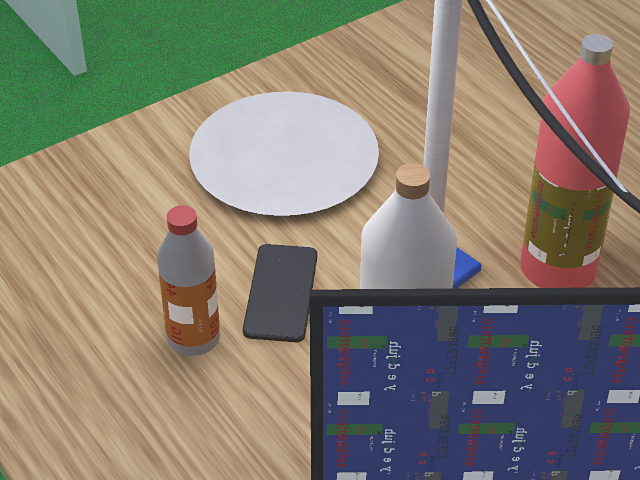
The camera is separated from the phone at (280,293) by 1.51 m.
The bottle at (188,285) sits 1.38 m from the camera.
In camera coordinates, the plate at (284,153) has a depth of 1.69 m.
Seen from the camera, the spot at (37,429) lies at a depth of 1.39 m.
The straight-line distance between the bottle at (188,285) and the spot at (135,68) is 1.85 m.
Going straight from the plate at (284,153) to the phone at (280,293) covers 0.24 m.
